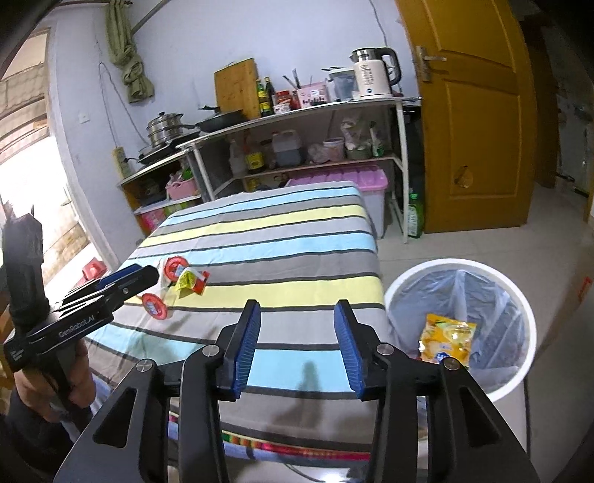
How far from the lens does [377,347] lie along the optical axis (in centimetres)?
8.0

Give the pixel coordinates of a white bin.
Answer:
(520, 305)

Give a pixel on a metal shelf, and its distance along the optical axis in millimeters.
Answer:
[401,142], 819 millimeters

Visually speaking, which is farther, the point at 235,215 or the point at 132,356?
the point at 235,215

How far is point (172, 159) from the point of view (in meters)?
1.02

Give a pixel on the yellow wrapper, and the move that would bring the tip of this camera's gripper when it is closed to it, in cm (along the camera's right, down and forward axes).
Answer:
[189, 278], offset (-15.9, 0.7, 18.7)

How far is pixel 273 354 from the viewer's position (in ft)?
0.70

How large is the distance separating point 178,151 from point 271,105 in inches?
23.76

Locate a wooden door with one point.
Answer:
(475, 123)

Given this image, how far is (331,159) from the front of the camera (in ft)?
3.92

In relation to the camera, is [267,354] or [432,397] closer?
[432,397]

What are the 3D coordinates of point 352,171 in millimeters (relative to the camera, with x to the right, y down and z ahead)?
(315, -436, 1193)

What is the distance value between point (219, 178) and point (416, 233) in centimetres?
114.7

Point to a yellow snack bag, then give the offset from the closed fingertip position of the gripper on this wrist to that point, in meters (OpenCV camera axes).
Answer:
(447,337), offset (0.264, 0.116, 0.184)

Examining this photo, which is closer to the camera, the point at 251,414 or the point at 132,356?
the point at 251,414

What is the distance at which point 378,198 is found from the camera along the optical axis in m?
1.02

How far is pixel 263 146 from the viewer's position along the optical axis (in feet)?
4.18

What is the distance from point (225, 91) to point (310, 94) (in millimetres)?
620

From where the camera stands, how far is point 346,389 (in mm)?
167

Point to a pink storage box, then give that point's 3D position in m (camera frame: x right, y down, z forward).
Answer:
[371, 179], at (0.377, -0.351, 1.055)

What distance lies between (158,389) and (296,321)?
192mm

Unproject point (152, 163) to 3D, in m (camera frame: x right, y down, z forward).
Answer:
(-0.842, -0.508, 1.085)

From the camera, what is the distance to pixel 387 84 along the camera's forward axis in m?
0.69
